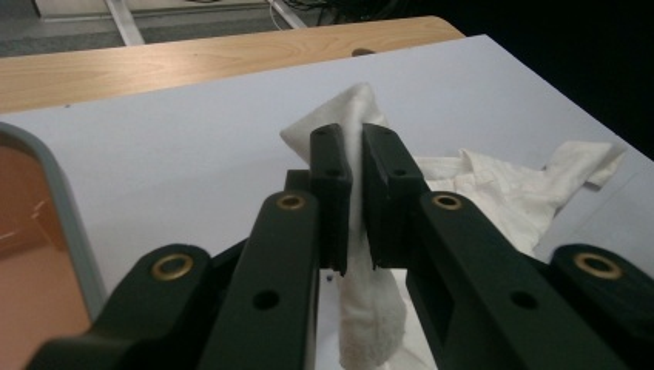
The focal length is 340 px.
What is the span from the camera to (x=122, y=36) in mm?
1259

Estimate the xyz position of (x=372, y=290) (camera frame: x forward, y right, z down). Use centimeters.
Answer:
(10.3, 1.4, 3.2)

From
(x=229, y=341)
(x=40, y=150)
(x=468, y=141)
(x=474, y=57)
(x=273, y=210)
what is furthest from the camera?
(x=474, y=57)

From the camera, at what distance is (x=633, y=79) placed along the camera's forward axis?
27.97 inches

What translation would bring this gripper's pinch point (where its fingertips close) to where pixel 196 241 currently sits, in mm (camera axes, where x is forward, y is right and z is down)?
(113, -91, 42)

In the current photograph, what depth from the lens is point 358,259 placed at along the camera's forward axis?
0.330ft

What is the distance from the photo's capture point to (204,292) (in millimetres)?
60

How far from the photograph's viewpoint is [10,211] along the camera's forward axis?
0.166m

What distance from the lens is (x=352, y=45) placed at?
471 millimetres

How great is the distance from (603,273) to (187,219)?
0.732 ft

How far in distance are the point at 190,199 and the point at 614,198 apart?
0.443 meters

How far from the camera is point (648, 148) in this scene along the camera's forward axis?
2.143ft

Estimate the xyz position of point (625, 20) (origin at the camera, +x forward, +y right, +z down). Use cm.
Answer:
(74.4, 66.7, -36.7)

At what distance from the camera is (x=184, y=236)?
0.221 meters

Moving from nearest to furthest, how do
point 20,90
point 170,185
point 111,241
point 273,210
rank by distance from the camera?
point 273,210 < point 111,241 < point 170,185 < point 20,90

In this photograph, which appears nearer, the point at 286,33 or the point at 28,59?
the point at 28,59

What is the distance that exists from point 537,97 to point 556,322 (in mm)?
521

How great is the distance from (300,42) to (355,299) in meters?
0.410

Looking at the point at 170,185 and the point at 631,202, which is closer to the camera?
the point at 170,185

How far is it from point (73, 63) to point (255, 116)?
0.179 meters

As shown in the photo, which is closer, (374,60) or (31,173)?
(31,173)

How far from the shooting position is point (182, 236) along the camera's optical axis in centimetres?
22.0

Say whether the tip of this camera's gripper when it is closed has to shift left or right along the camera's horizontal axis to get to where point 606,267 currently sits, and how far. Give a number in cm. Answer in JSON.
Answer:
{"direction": "right", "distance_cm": 4.8}

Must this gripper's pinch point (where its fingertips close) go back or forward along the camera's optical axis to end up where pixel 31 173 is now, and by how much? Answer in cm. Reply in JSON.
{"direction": "forward", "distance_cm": 4.3}

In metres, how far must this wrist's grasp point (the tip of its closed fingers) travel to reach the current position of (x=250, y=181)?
0.167

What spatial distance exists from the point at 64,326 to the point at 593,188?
488mm

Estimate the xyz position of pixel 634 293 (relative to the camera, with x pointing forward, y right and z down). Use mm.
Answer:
(56, 51, 18)
